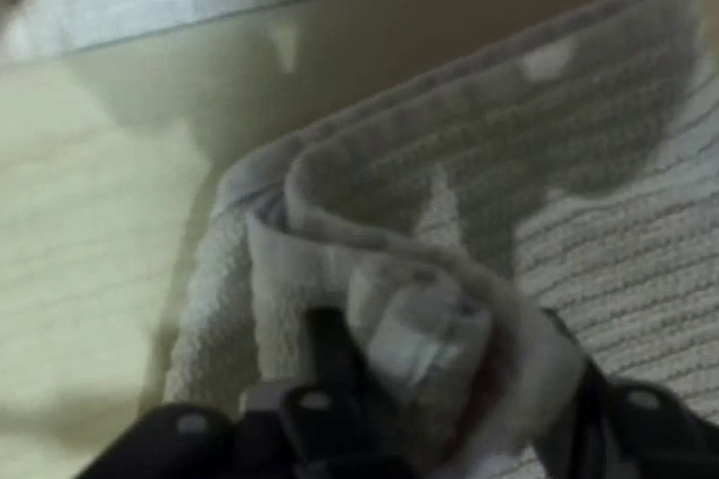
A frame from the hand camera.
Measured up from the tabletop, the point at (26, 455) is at 0.0 inches.
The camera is 7.6 inches above the tabletop.
